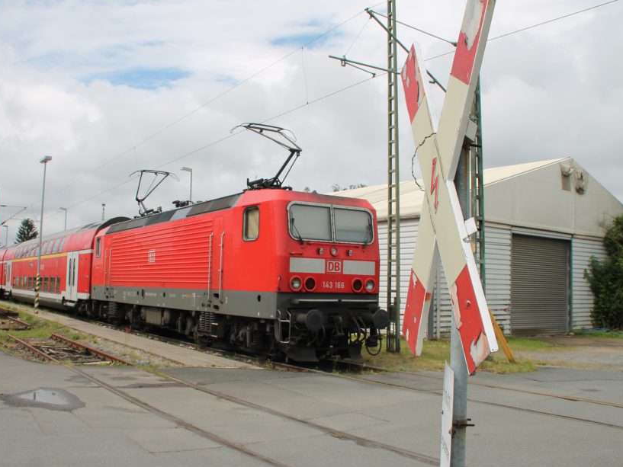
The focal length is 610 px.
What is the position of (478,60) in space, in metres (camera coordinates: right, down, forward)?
(0.53, -0.55, 1.94)

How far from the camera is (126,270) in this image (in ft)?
60.7

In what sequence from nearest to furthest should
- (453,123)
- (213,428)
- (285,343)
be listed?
1. (453,123)
2. (213,428)
3. (285,343)

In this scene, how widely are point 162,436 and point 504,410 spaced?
4409mm

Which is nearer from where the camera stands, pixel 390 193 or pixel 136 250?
pixel 390 193

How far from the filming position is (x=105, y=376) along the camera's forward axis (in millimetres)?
10105

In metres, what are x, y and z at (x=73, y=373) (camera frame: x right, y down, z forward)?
(-3.99, 2.35, 10.25)

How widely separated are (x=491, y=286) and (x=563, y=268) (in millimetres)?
5210

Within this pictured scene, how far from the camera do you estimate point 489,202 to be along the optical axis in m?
20.7

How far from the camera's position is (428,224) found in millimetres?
2409

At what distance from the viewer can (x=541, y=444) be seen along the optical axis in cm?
626

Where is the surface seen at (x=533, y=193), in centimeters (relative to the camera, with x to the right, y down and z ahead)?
(820, -146, 2263)

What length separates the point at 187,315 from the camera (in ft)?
50.0

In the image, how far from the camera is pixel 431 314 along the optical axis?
63.6ft

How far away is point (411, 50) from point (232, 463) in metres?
4.27

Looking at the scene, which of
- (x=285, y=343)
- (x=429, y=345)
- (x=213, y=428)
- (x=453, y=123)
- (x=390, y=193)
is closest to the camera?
(x=453, y=123)

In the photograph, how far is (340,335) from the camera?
11.6m

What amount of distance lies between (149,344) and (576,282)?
57.7 ft

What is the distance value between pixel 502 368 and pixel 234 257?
228 inches

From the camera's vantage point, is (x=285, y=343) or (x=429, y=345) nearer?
(x=285, y=343)

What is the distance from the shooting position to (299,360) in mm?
11553

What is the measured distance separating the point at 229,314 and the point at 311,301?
201cm

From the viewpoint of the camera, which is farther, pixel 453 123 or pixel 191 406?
pixel 191 406
